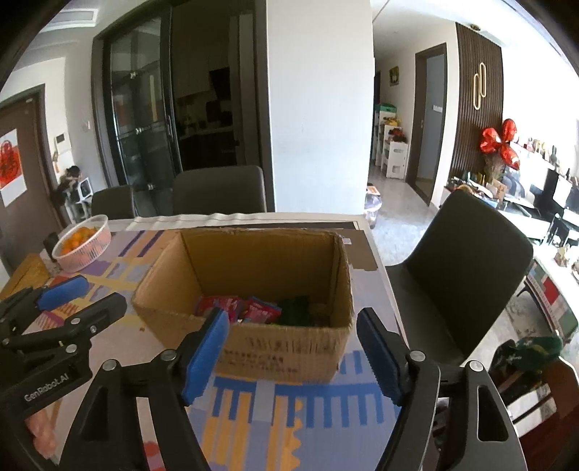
closest between the open cardboard box located at (250, 290) and the spot at pixel (240, 187)	The open cardboard box located at (250, 290)
range to the spot at pixel (448, 200)	57.9 cm
3D distance between the open cardboard box located at (250, 290) and the spot at pixel (448, 200)	65.3 cm
the spot at pixel (405, 216) depth	218.6 cm
spatial distance the spot at pixel (405, 216) to the spot at pixel (355, 117)	144.8 cm
depth margin the spot at pixel (393, 300) over the spot at pixel (284, 405)	13.7 cm
depth to the spot at pixel (185, 114)	289.5 cm
the spot at pixel (284, 405) to the spot at pixel (185, 114) straight line	401.3 cm
